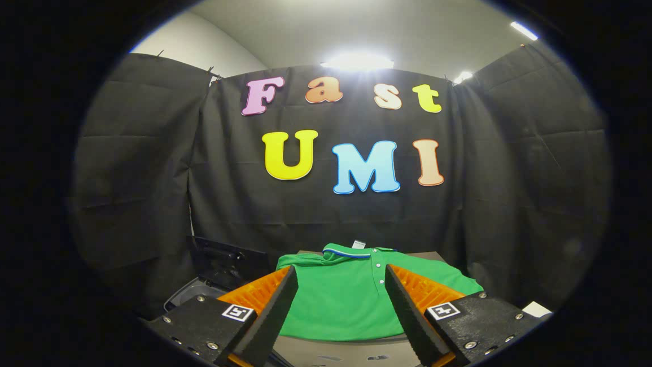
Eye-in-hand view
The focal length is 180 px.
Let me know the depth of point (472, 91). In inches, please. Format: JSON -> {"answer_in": 27.0}
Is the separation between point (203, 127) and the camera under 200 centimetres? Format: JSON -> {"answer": true}
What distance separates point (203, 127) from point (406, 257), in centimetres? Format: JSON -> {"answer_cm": 130.0}
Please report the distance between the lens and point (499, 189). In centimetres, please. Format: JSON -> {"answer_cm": 56.6}
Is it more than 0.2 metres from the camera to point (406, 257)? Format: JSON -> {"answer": true}
